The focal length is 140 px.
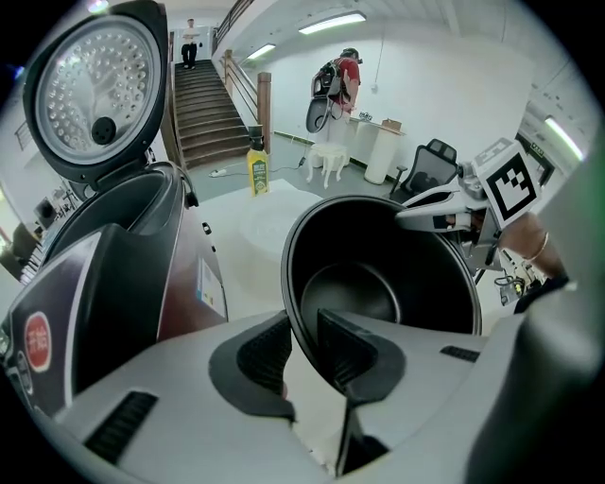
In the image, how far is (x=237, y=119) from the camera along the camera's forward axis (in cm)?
207.5

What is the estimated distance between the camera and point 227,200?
0.410 metres

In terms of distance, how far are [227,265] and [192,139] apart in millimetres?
2734

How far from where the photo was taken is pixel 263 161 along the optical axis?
12.72 inches

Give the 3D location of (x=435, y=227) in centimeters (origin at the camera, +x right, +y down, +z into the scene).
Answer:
(16.4, -1.7, 13.9)

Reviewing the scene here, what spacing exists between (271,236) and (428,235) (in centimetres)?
29.6

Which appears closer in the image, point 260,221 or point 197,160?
point 260,221

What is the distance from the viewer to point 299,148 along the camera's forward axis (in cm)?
250.5

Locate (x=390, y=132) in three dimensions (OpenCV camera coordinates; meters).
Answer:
(1.059, -1.307, 1.316)

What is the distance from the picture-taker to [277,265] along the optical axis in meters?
0.276

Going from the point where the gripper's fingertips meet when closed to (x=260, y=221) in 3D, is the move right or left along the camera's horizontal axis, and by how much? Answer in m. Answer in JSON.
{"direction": "left", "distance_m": 0.116}

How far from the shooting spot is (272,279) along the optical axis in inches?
10.00

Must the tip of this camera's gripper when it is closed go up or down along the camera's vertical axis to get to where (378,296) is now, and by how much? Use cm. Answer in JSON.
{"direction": "down", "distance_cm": 2.6}

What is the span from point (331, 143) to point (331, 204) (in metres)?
1.724

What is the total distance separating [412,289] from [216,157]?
2.606 m

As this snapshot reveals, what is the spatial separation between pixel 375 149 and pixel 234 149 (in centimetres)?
209.2

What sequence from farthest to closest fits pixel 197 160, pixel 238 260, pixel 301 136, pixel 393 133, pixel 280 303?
pixel 301 136 > pixel 197 160 > pixel 393 133 > pixel 238 260 > pixel 280 303

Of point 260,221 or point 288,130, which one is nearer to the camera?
point 260,221

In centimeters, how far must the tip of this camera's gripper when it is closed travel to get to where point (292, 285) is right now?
2.4

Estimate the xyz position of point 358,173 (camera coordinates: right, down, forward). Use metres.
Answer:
(0.850, -1.032, 1.980)

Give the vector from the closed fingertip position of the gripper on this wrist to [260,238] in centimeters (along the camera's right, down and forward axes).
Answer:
(-10.5, -5.9, 20.7)

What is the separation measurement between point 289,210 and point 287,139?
3506mm

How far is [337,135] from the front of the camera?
4.785 feet

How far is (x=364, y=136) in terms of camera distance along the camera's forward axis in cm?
184.2

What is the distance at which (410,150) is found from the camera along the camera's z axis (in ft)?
4.788

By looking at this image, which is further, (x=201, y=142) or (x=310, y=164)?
(x=201, y=142)

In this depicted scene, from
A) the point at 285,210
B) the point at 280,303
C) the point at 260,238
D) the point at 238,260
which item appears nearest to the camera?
the point at 280,303
